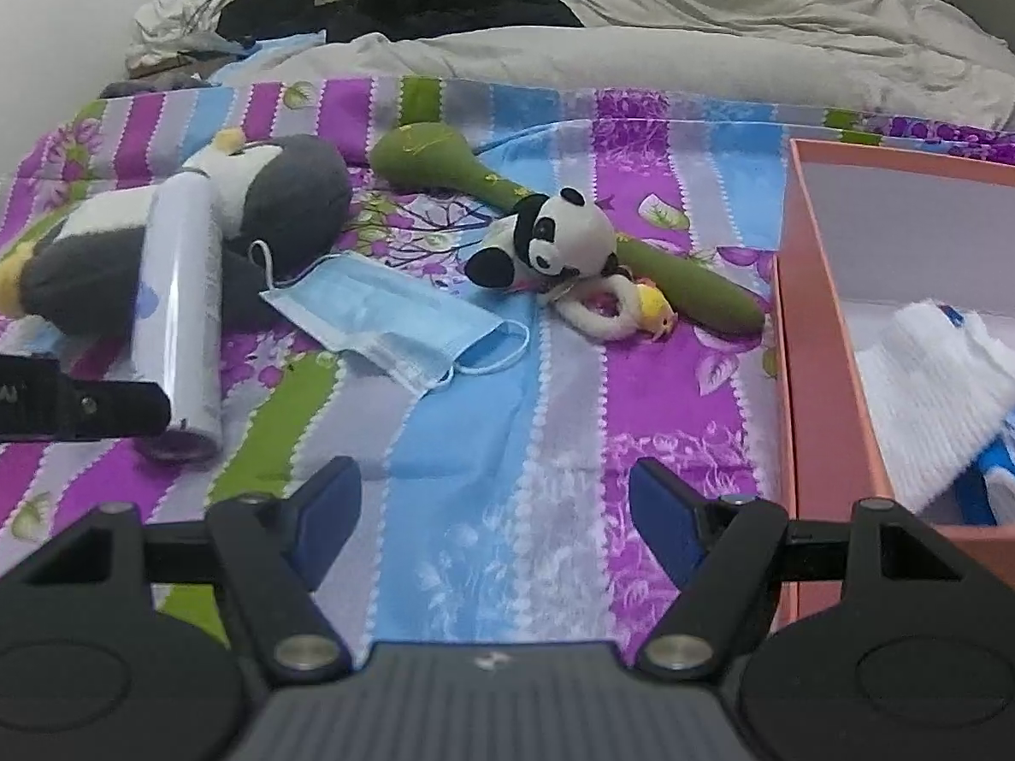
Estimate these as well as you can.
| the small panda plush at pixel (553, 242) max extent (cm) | 9.9 |
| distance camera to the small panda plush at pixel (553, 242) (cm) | 39.8 |
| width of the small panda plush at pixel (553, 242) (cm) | 6.7 |
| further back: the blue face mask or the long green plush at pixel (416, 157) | long green plush |
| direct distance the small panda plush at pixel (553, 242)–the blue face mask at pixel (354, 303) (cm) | 15.3 |
